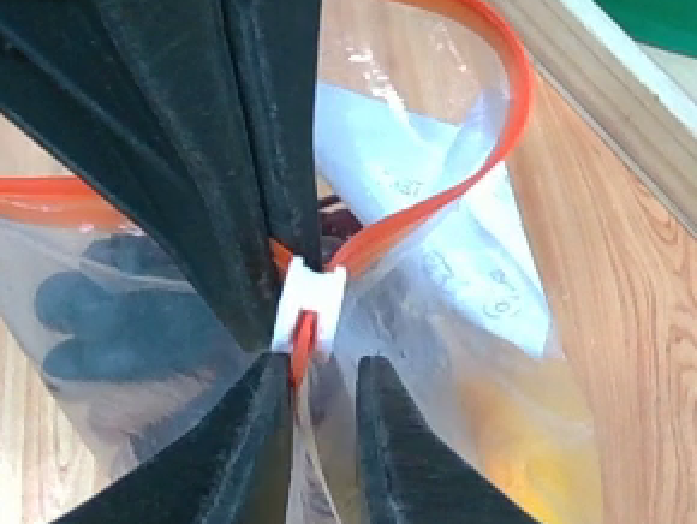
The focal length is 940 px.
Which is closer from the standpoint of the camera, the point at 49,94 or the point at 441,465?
the point at 441,465

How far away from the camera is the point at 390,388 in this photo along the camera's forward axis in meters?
0.13

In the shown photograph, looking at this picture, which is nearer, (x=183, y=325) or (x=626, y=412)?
(x=183, y=325)

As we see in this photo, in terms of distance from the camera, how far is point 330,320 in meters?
0.16

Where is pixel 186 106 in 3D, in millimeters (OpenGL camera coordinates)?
(-24, 23, -138)

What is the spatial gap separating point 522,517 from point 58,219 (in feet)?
0.45

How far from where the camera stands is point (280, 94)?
14.7 centimetres

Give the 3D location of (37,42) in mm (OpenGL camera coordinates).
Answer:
(-51, 36, -153)

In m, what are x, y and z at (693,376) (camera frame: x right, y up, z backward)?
(0.166, -0.055, -0.448)

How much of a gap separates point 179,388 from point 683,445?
11.70 inches

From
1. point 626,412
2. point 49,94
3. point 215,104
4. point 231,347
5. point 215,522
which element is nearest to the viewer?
point 215,522

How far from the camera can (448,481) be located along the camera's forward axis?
0.306ft

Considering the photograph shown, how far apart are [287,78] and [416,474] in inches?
2.93

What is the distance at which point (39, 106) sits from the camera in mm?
170

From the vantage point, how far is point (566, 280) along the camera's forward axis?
0.47m

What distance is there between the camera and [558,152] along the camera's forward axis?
0.50 metres

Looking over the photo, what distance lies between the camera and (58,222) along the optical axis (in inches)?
7.57

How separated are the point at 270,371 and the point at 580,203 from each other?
14.96 inches

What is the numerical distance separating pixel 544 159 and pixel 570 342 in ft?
0.35

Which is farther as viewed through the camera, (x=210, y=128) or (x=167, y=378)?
(x=167, y=378)

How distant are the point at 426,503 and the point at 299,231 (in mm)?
80

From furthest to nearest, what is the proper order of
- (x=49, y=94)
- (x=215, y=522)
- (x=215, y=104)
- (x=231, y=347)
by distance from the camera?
(x=231, y=347)
(x=49, y=94)
(x=215, y=104)
(x=215, y=522)

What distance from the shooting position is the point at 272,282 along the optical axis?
165 millimetres
